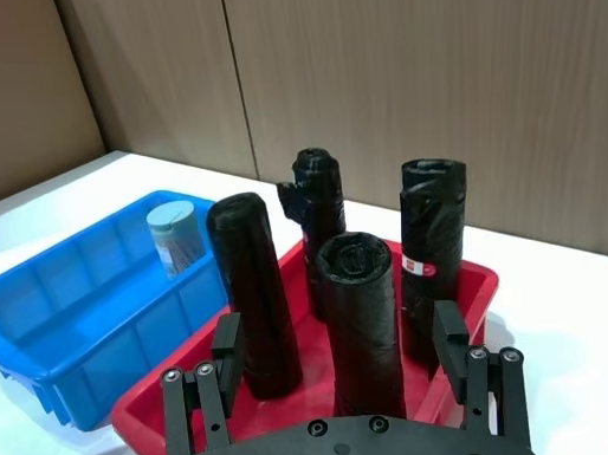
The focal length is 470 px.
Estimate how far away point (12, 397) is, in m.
0.399
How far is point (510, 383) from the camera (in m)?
0.128
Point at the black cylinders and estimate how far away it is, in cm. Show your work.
Location: (361, 324)
Edges: (328, 329), (395, 323)
Size in the image = √((395 − 328)² + (329 − 323)²) = 67 px
Physical size ≈ 3.7 cm
Distance = focal length × physical size / size in the image = 470 × 3.7 / 67 = 26.0 cm
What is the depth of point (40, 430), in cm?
36.6
